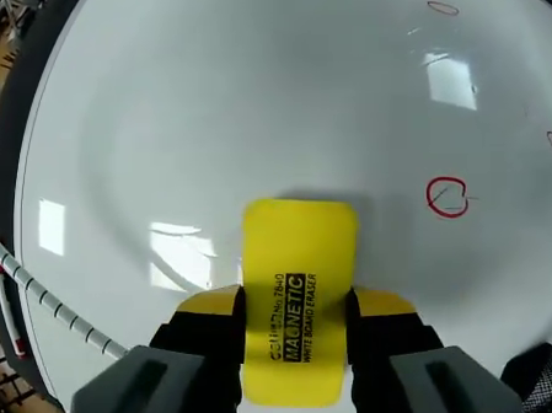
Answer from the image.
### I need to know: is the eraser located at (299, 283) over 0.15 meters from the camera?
no

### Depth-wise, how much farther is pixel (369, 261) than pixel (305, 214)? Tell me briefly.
About 0.029 meters.

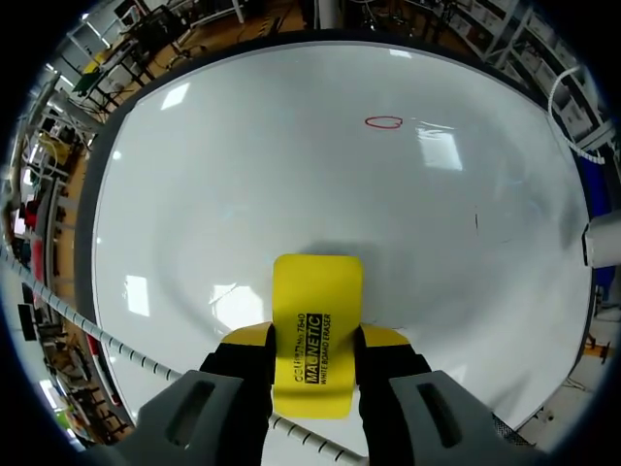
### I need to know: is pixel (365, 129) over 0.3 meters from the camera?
no

